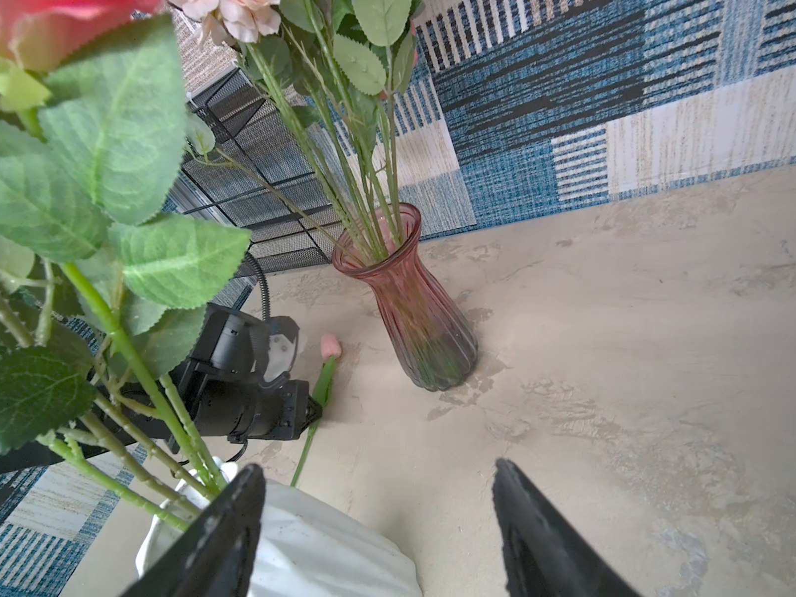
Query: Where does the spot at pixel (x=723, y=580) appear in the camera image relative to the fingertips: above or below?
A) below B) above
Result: A
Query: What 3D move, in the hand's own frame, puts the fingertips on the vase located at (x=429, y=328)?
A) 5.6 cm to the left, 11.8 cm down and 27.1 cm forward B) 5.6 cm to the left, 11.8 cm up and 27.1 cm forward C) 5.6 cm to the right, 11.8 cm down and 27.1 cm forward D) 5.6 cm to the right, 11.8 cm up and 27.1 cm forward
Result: C
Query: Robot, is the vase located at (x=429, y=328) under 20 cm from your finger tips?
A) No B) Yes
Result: A
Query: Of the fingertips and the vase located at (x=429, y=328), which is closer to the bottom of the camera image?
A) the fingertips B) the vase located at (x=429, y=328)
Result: A
